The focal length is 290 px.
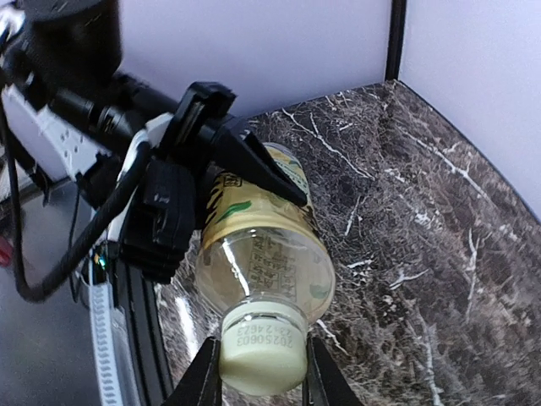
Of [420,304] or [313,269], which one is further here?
[420,304]

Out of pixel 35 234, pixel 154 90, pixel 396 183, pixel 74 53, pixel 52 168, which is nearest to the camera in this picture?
pixel 74 53

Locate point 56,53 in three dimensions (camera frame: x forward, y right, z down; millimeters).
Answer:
(109, -106, -77)

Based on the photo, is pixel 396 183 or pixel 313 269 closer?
pixel 313 269

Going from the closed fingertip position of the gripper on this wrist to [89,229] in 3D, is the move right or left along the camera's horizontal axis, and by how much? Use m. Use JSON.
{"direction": "left", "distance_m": 0.061}

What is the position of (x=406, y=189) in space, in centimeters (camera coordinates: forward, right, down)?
(48.2, 26.1, -2.5)

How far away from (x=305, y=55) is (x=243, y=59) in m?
0.157

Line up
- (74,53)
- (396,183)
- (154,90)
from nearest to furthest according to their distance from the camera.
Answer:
(74,53) < (154,90) < (396,183)

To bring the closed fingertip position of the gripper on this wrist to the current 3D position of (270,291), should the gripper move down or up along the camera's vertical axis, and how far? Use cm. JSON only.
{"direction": "up", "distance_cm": 1.8}

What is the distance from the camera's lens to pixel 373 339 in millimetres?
346

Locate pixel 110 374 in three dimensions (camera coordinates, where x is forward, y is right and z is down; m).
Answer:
(0.350, -0.234, 0.262)

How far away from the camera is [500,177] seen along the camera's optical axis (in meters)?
0.465

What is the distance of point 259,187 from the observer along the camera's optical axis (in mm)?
157

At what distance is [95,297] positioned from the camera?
0.433m

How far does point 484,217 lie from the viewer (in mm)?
420

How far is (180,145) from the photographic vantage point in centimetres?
16.3

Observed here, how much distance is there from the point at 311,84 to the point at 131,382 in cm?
74.9

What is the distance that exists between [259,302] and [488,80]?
649mm

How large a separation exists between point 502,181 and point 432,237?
243 mm

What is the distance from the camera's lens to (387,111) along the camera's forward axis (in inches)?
24.42

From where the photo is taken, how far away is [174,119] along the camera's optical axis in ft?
0.507

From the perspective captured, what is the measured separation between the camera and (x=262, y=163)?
0.159 m

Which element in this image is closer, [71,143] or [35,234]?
[71,143]

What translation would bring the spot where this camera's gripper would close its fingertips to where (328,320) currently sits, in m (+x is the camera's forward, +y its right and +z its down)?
(0.278, 0.091, 0.110)

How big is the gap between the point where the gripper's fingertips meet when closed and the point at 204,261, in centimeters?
4.7

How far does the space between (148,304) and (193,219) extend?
388mm

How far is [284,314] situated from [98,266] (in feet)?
1.638
